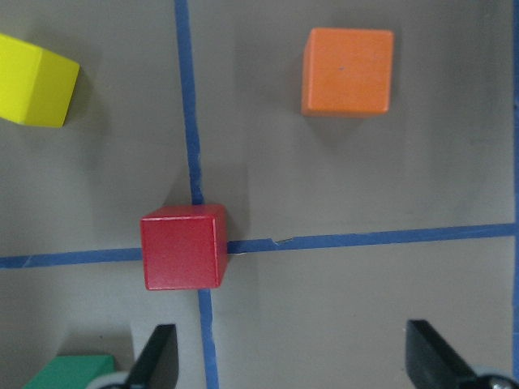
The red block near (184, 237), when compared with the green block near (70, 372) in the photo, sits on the right.
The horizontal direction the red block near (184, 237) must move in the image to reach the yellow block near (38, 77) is left.
